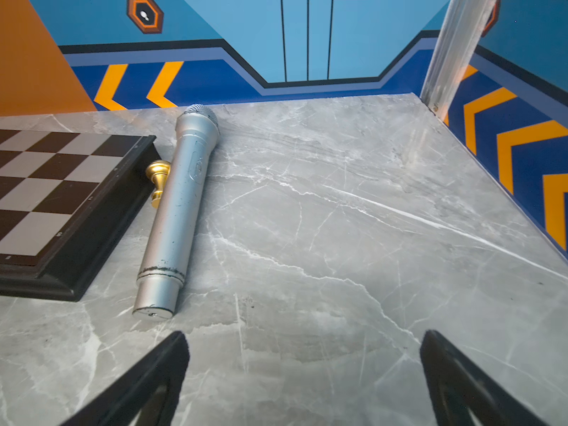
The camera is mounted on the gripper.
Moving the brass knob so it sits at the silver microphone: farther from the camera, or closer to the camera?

closer

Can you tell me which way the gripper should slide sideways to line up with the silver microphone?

left

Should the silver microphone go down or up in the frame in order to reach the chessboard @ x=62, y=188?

up

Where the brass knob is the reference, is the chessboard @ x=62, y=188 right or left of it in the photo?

left

